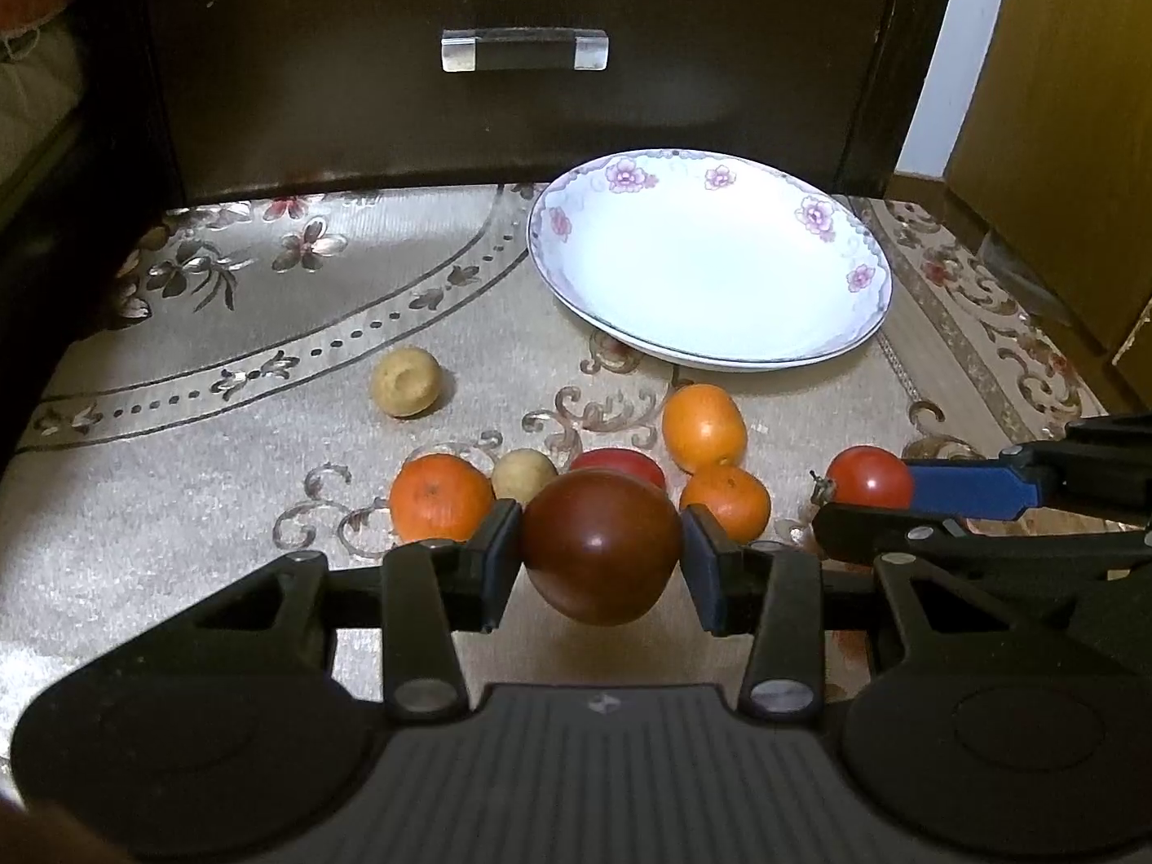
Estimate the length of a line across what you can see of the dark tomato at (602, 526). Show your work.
Actual size ≈ 3.8 cm
Edge pixels: (583, 624), (614, 472)
Size in pixels = √((614 - 583)² + (624 - 472)²) = 155 px
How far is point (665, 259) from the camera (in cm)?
31.0
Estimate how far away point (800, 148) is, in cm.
37.1
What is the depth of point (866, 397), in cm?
26.0
